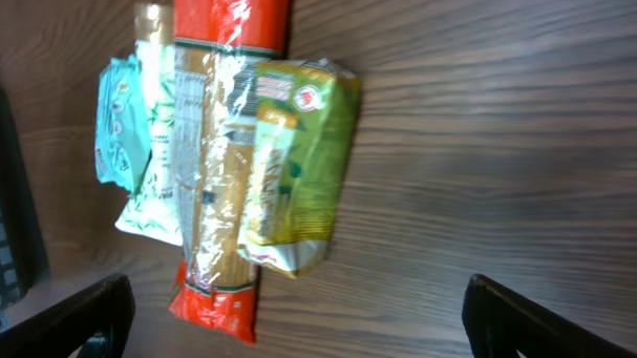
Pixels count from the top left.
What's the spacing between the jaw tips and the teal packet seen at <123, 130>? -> The fingertips are 26.0 centimeters from the teal packet seen at <123, 130>.
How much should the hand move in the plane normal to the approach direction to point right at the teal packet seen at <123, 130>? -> In the end effector's frame, pointing the fingers straight at the teal packet seen at <123, 130> calls for a shift of 15.3 centimeters to the left and 2.2 centimeters down.
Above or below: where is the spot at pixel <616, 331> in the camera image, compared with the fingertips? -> In the camera image, the spot at pixel <616, 331> is below the fingertips.
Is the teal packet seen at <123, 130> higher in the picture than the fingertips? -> Yes.
